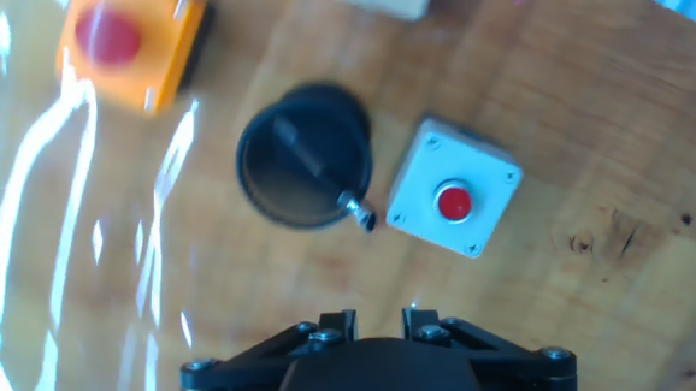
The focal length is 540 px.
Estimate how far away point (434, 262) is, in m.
0.483
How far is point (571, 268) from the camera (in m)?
0.486
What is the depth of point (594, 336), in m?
0.505
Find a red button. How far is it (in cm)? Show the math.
Position in the image: (455, 203)
Edges: (438, 203), (471, 203)
Apparent size = 471 - 438 = 33 px
Actual size ≈ 2.2 cm
Distance from the camera = focal length * actual size / apparent size = 540 * 2.2 / 33 = 36.0 cm
